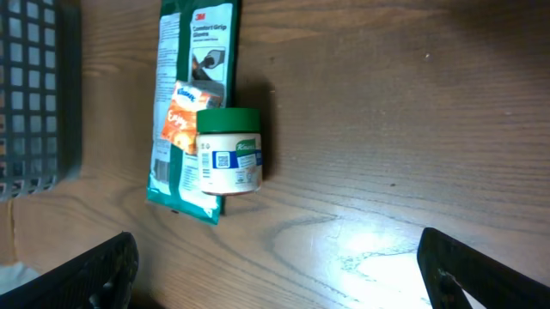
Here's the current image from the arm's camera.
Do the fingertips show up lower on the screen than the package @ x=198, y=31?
Yes.

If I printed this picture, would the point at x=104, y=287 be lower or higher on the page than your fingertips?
In the picture, the point at x=104, y=287 appears lower than the fingertips.

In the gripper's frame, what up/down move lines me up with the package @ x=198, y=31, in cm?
You'd move 6.6 cm up.

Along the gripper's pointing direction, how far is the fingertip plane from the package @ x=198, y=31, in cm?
Still 29.2 cm.

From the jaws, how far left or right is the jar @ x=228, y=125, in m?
It comes to 0.043 m to the left.

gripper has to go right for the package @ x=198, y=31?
no

